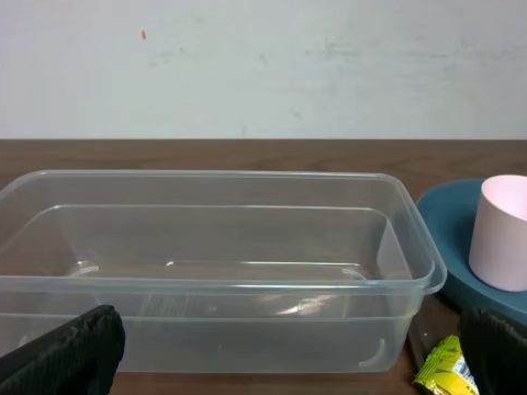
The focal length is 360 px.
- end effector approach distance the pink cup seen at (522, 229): 0.159 m.
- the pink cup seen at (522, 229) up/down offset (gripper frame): Down 0.067 m.
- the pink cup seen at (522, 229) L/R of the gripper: Right.
